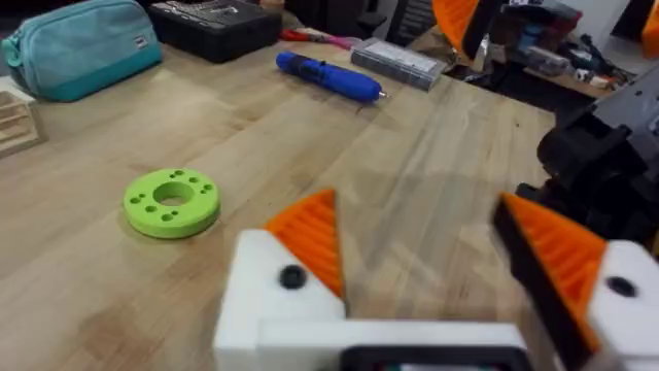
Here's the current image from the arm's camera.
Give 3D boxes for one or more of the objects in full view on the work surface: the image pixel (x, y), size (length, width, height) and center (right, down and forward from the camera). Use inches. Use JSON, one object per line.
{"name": "green round disc", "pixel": [164, 203], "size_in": [3.3, 3.2, 0.8], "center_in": [-6.1, 0.8, 14.6]}

